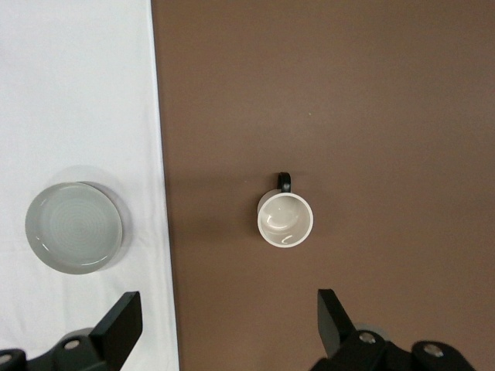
From the wrist camera view, is the white mug on the gripper's left side? True or false?
=> false
Robot self-check: advance 69 cm in gripper direction; still short of the white mug? True or false?
=> false
